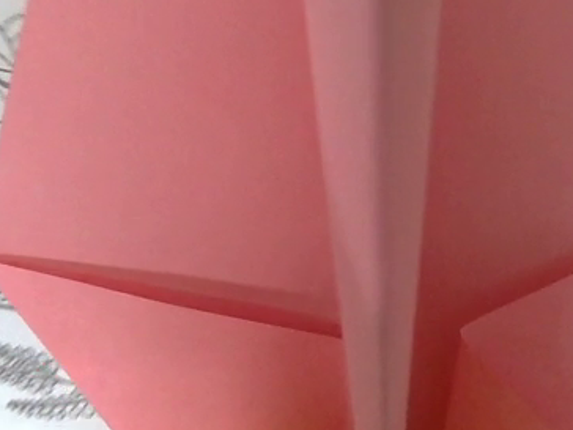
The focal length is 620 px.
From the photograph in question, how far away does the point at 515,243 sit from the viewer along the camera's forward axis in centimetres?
8.0

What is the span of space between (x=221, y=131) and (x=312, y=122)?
0.040 ft

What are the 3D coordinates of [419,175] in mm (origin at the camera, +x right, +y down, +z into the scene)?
(17, -5, 80)

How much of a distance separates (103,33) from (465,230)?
5.4 cm

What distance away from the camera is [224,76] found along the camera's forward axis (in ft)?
0.267

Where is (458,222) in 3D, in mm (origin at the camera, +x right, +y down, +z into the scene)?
(23, 1, 81)

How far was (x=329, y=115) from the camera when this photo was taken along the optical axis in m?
0.080

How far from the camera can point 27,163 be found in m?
0.089

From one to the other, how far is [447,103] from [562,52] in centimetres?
1.5

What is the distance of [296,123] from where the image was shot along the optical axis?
0.265ft

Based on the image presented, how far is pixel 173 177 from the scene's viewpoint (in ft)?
0.277

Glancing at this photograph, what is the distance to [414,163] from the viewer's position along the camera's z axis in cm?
8.0

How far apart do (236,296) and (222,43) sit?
34 mm

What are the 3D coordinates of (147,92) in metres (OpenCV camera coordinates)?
(-0.018, -0.016, 0.083)

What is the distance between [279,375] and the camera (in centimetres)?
8.8

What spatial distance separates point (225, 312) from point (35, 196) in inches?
1.21

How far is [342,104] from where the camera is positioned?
79 mm

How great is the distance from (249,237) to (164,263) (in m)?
0.012
